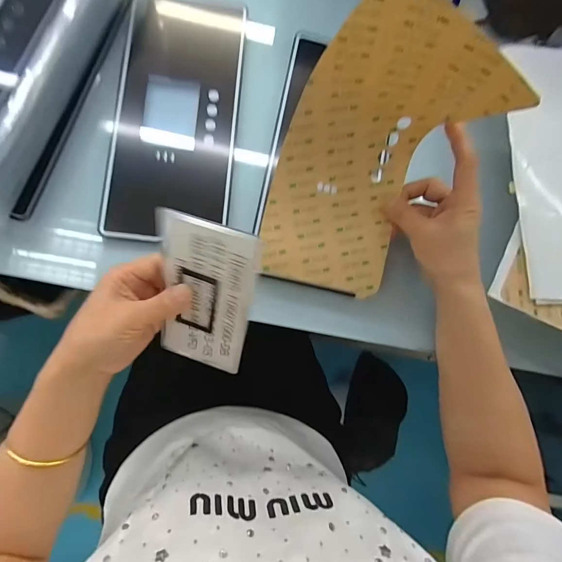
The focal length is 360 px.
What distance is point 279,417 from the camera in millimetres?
519

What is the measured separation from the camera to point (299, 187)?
1.175 feet

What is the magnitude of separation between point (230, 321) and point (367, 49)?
9.07 inches

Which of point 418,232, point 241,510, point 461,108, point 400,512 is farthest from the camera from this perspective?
point 400,512

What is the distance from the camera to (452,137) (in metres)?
0.33

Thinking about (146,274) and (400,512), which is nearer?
(146,274)

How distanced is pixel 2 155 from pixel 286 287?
0.28 m

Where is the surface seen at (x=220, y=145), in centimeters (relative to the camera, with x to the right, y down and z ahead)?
(-6.7, -14.6, 38.7)

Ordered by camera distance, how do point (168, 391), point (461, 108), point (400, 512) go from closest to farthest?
point (461, 108) < point (168, 391) < point (400, 512)

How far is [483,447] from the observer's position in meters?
0.35

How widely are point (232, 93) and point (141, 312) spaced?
270 mm

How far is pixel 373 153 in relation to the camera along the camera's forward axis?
1.180 feet

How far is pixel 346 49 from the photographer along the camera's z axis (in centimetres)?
27.5

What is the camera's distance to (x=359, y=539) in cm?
23.7

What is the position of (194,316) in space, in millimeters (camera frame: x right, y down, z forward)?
(-76, 31, 303)

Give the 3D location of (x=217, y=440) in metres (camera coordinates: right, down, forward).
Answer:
(-0.069, 0.173, 0.375)

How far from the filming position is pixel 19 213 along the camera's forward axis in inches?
13.12

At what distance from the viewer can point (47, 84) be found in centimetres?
31.5

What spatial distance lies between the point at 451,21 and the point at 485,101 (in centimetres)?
7.5

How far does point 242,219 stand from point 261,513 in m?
0.27

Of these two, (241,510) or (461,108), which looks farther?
(461,108)

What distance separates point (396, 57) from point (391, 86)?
0.03 meters
